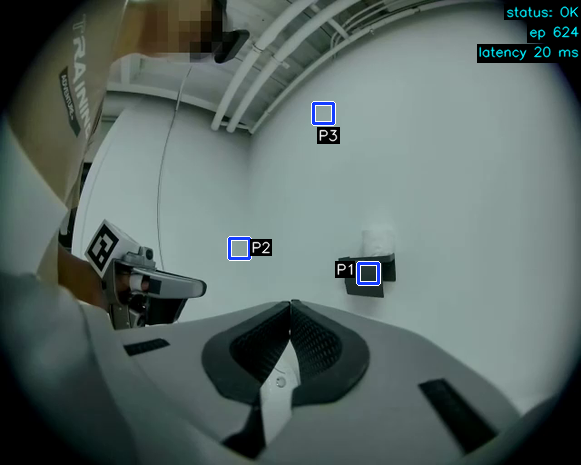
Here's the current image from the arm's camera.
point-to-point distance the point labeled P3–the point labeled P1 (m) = 0.934
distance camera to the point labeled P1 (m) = 0.388
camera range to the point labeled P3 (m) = 0.698
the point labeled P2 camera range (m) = 1.237
